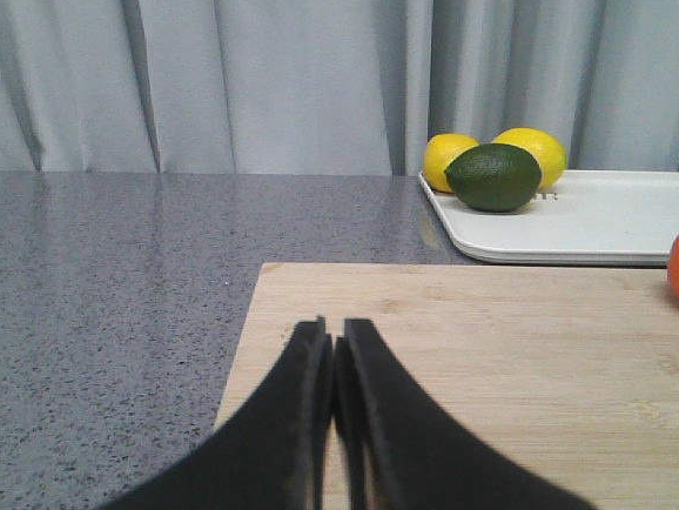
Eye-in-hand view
I'd like the distance from the camera to the spot at x=465, y=85. 0.680 meters
Tell me the distance between the spot at x=361, y=335 and the spot at x=518, y=410. 0.163 meters
The spot at x=380, y=470 — depth? 0.069 meters
Which is the more distant of the spot at x=315, y=94 and the spot at x=26, y=270? the spot at x=315, y=94
Kindly provide the distance between the spot at x=465, y=85 and the spot at x=380, y=470. 0.667 meters
